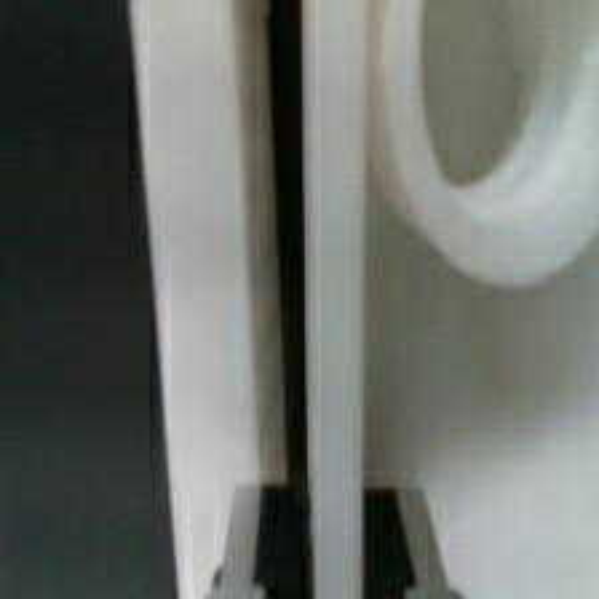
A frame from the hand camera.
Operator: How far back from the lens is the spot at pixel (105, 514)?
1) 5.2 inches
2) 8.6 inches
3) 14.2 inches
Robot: 1)
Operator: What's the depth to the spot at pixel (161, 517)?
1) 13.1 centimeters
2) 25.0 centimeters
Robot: 1)
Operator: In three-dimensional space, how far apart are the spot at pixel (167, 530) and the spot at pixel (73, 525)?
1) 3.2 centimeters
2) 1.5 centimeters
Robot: 1)
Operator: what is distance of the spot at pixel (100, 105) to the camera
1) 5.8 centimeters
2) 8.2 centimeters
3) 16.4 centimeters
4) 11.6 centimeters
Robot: 4)
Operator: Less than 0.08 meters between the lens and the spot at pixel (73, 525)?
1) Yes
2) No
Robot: 2)
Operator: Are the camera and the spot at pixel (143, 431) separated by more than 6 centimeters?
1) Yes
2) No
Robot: 1)
